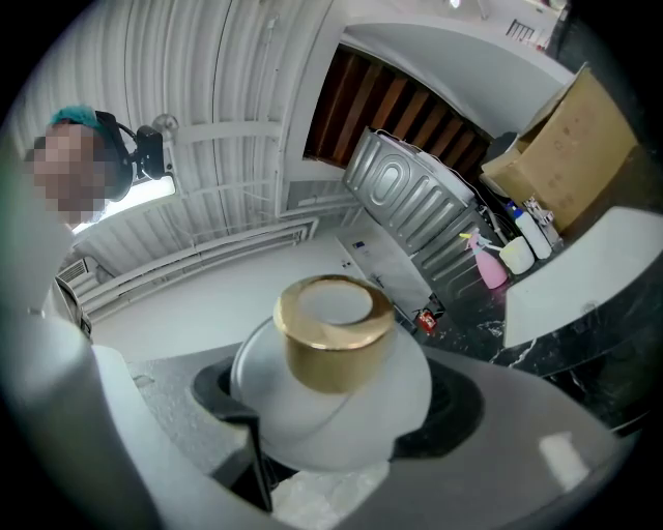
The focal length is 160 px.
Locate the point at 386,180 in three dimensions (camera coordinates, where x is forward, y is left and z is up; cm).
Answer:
(93.5, -35.7, 55.1)

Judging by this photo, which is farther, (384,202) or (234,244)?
(234,244)

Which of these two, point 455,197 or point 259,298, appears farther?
point 259,298

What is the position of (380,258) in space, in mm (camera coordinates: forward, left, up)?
(3043, -954, 110)

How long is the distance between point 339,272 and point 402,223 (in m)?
1.695

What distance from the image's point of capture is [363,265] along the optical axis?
2.808 metres

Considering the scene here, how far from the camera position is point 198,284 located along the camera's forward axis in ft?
5.713

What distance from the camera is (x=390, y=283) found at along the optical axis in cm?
276.6

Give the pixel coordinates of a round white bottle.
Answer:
(343, 399)

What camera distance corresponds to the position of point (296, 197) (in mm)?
2115

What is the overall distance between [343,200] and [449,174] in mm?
2012

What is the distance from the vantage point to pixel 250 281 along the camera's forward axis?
2.017 meters

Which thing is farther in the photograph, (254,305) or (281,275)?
(281,275)

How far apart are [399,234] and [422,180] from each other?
14.68 inches

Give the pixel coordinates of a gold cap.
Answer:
(333,334)

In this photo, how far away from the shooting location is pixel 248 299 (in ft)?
6.167

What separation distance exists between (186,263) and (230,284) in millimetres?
623

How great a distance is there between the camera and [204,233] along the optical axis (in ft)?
5.638

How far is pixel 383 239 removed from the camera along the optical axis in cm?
338.8
